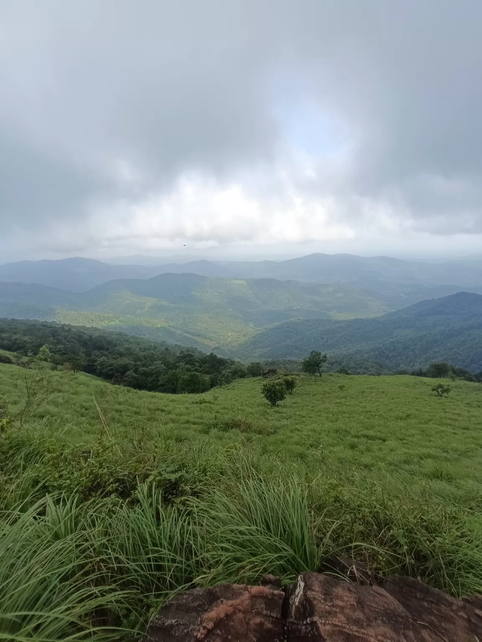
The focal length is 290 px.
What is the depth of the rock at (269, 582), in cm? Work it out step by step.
Edge pixels: (260, 579), (281, 585)
True span ≈ 15.1 cm
Span in pixels = sqrt((281 - 260)^2 + (585 - 579)^2) = 22 px
Depth = focal length * true span / span in pixels = 290 * 15.1 / 22 = 199.0 cm
